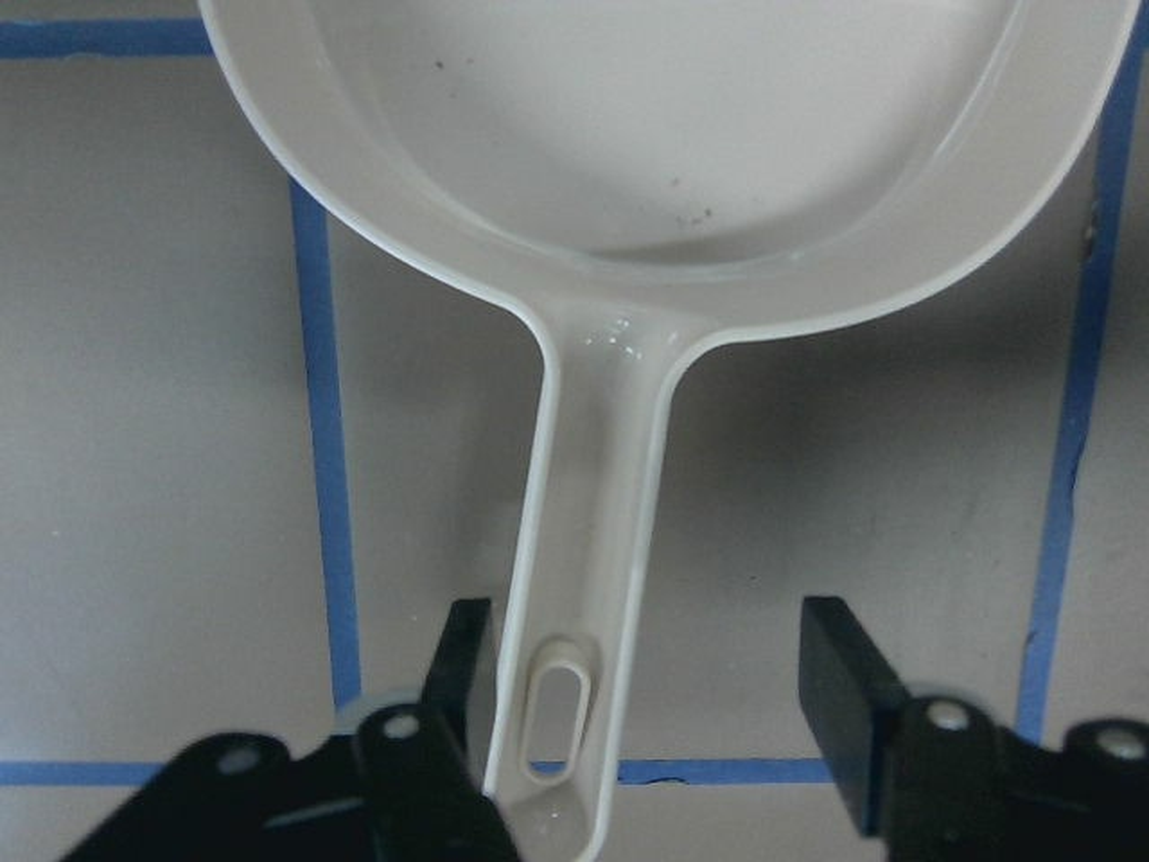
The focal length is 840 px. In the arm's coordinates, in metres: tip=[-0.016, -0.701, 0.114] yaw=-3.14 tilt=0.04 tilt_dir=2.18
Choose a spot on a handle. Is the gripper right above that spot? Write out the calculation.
Handle: at (616, 367)
Going straight down, the gripper lands at: (636, 548)
Offset right in the image ≈ -0.004 m
Offset up in the image ≈ 0.043 m
Image right, in the arm's axes = (cos(yaw), sin(yaw)) = (cos(-3.14), sin(-3.14)) = (-1.000, -0.002)
Image up, in the arm's axes = (-sin(yaw), cos(yaw)) = (0.002, -1.000)
Move = offset right × image right + offset up × image up = -0.004 × (-1.000, -0.002) + 0.043 × (0.002, -1.000) = (0.004, -0.043) m
Target = tip + move = (-0.016, -0.701) + (0.004, -0.043) = (-0.012, -0.744) m
Distance to move = √(0.004² + (-0.043)²) = 0.043 m
Lined up (within 0.02 m)? 0.043 ≥ 0.02, so no
